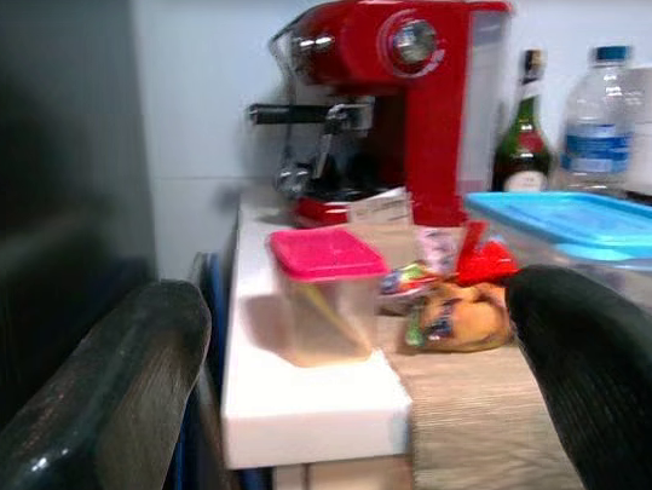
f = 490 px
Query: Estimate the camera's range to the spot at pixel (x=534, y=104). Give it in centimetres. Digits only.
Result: 71.0
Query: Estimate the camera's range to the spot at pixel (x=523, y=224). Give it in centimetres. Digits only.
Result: 32.5
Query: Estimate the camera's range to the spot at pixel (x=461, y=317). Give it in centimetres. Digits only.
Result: 30.0
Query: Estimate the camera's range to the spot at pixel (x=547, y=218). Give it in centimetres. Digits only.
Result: 33.6
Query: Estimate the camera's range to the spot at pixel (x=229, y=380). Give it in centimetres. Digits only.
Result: 27.9
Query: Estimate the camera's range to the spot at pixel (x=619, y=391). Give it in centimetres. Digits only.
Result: 6.9
